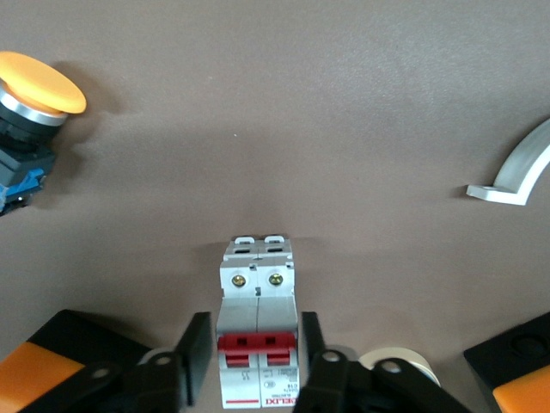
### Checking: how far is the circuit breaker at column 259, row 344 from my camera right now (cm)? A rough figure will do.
The camera is 14 cm from the circuit breaker at column 259, row 344.

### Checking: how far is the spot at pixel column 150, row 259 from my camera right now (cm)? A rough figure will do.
The camera is 20 cm from the spot at pixel column 150, row 259.

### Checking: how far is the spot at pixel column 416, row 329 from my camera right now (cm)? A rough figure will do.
The camera is 22 cm from the spot at pixel column 416, row 329.

